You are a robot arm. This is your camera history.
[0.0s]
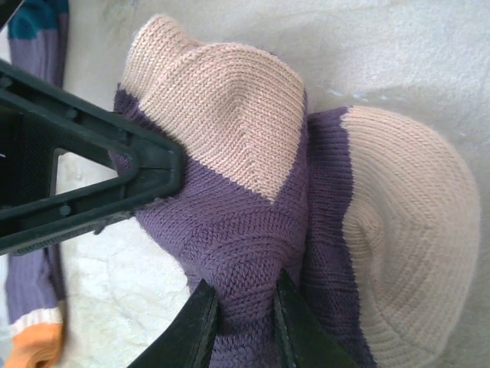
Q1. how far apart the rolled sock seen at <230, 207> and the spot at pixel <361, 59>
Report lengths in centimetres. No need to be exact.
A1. 7 centimetres or so.

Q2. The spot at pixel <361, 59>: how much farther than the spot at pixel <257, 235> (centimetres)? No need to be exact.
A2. Looks like 3 centimetres.

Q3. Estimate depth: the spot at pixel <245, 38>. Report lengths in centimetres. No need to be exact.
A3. The depth is 14 centimetres.

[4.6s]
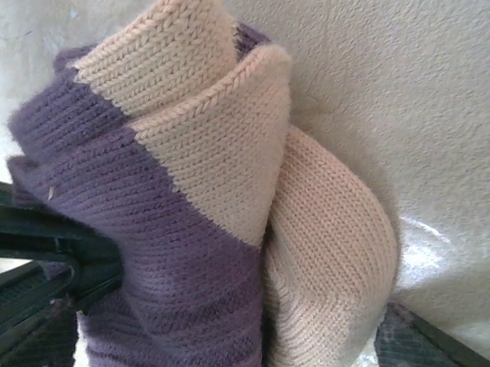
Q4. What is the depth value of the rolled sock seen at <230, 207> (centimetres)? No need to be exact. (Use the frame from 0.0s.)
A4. It's 8 centimetres away.

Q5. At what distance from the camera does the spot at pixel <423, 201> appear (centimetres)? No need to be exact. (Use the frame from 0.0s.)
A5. Close to 8 centimetres.

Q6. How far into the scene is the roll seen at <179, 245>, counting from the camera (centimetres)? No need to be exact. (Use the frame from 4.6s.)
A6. That's 7 centimetres.

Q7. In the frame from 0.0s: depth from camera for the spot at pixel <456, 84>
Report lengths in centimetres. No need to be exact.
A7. Looks like 9 centimetres.

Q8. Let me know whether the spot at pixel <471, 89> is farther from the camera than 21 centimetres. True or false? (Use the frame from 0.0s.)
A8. False.

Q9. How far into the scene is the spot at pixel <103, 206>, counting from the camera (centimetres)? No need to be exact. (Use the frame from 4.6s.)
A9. About 7 centimetres.

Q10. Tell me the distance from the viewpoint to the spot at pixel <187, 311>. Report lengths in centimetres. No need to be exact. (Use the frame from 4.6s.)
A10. 8 centimetres, roughly.

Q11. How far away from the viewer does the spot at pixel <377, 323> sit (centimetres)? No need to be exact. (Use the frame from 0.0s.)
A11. The spot at pixel <377, 323> sits about 8 centimetres away.

